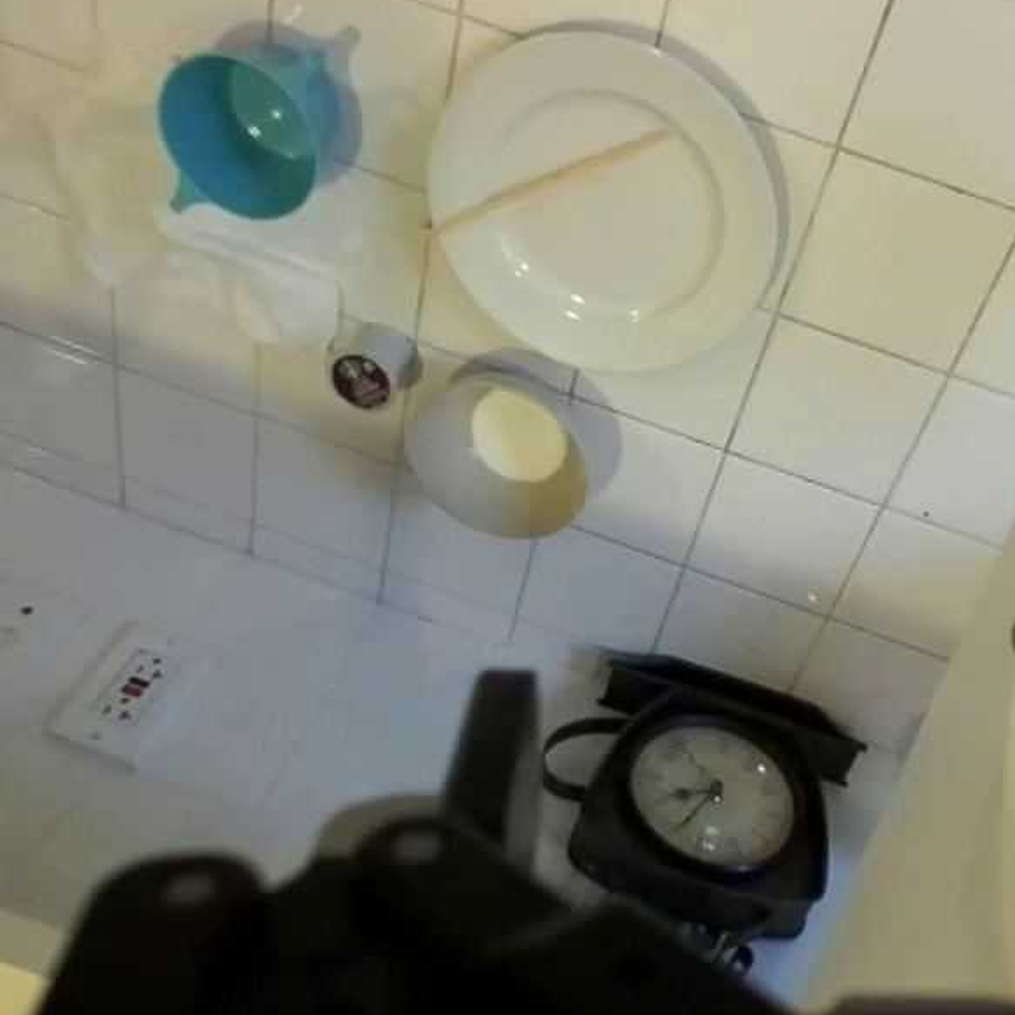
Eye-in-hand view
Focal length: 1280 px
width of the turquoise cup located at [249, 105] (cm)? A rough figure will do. roughly 10 centimetres
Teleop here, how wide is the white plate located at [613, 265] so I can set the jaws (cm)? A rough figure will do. Close to 21 centimetres.
